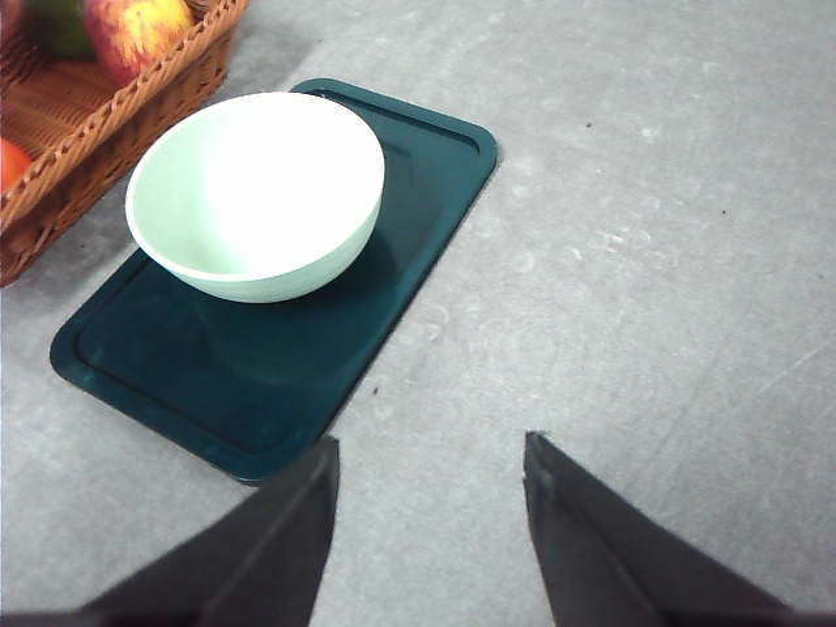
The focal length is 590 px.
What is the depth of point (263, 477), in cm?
27.9
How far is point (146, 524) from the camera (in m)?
0.279
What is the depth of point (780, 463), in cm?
28.3
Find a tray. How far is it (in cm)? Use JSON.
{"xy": [239, 382], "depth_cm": 31.2}
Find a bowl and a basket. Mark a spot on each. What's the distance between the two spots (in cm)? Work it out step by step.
Bowl: at (254, 199), depth ≈ 35.9 cm
Basket: at (85, 131), depth ≈ 33.2 cm
Gap across the image ≈ 9.2 cm
Depth gap = 35.9 − 33.2 = 2.7 cm
Total distance = √(gap across the image² + depth gap²) = √(9.2² + 2.7²) = 9.6 cm
